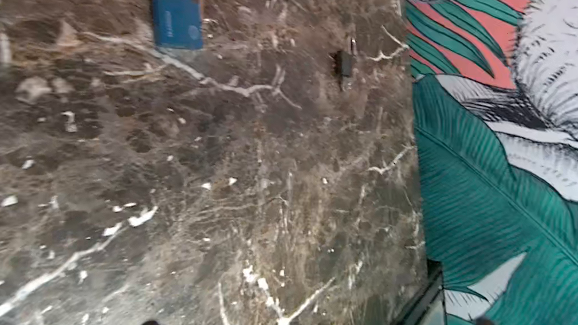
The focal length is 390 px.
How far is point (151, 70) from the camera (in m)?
0.28
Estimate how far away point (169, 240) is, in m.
0.29
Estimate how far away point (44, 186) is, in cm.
22.2
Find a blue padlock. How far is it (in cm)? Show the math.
Position in the image: (178, 23)
Opposite edges: (151, 6), (198, 3)
Apparent size = √((198 − 151)² + (6 − 3)²) = 47 px
Real size ≈ 3.5 cm
Depth = focal length × real size / apparent size = 390 × 3.5 / 47 = 29.0 cm
